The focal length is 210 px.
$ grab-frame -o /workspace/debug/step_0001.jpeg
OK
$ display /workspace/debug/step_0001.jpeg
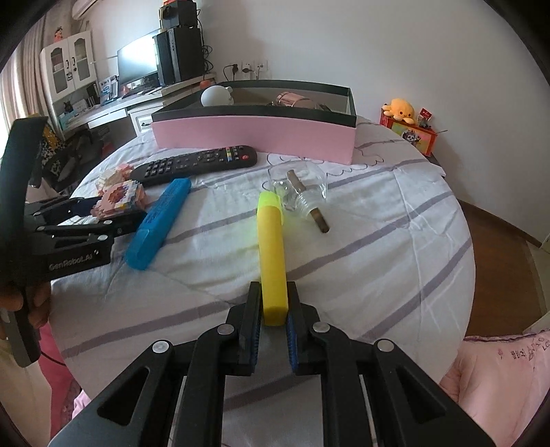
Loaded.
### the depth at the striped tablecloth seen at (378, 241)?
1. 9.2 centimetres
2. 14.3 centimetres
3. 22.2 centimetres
2

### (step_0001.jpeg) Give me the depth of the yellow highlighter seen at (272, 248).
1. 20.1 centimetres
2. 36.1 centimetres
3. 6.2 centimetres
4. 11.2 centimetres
4

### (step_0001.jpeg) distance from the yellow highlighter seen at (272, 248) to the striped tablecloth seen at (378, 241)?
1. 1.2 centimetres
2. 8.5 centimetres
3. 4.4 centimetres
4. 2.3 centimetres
2

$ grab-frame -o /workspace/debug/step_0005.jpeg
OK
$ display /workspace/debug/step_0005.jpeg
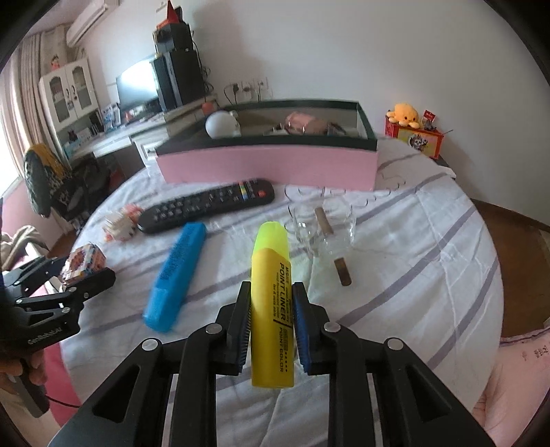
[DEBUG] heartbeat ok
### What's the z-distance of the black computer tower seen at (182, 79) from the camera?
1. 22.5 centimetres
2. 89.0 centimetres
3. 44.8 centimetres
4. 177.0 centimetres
2

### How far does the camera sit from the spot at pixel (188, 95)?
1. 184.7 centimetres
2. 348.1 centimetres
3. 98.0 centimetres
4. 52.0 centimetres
3

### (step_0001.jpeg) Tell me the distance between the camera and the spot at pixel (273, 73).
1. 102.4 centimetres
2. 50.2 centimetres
1

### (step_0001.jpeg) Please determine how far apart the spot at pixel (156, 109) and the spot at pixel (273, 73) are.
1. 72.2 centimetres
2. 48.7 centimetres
1

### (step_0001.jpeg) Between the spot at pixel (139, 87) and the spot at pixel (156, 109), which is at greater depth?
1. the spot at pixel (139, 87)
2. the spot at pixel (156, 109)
1

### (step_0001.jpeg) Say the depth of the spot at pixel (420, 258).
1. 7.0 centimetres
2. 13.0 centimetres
2

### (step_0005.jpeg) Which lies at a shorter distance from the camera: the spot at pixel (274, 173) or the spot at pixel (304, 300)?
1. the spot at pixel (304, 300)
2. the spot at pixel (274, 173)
1

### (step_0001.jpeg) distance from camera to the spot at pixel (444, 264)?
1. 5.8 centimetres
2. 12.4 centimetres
2

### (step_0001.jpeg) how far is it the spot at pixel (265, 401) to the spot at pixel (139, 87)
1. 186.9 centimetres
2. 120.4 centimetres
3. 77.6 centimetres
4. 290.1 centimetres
1

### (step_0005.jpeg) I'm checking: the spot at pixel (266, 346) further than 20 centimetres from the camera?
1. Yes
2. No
2

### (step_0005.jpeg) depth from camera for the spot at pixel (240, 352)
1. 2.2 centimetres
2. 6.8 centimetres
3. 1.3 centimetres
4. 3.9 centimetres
2

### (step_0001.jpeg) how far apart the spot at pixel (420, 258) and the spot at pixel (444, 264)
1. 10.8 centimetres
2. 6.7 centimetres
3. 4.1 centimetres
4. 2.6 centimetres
4

